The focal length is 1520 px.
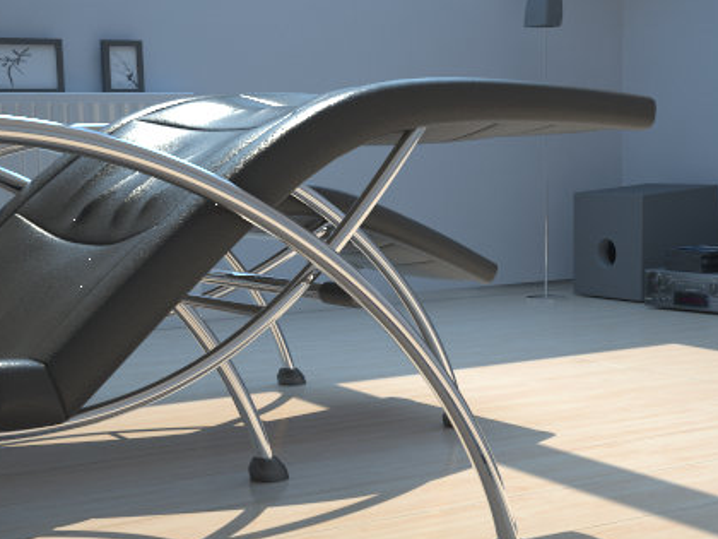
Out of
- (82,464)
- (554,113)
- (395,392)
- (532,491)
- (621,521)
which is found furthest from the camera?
(395,392)

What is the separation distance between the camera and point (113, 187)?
7.59ft

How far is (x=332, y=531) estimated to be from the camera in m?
2.46

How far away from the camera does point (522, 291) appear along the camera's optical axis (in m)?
6.23

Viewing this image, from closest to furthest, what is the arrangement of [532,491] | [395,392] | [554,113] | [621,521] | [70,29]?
1. [554,113]
2. [621,521]
3. [532,491]
4. [395,392]
5. [70,29]

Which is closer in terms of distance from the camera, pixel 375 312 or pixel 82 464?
pixel 375 312

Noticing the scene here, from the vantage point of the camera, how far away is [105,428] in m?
3.42

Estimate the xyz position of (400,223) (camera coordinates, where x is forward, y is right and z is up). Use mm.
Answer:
(3302, 91, 98)

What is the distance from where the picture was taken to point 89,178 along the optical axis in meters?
2.41

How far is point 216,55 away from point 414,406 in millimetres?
2207

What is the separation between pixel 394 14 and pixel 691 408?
8.91 ft

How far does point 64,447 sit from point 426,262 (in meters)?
0.92

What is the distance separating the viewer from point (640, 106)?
7.83ft

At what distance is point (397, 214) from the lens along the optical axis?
3.30 metres

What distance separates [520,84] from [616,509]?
2.55 ft

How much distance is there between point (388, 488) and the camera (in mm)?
2761

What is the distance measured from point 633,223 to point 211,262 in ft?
13.0

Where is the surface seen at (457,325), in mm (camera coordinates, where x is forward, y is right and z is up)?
(5170, 336, -193)

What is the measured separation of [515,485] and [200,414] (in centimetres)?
104

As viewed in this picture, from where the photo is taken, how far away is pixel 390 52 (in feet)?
19.1

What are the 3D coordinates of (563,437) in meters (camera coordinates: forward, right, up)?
(3.20, 0.44, -0.36)

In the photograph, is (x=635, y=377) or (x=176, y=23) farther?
(x=176, y=23)
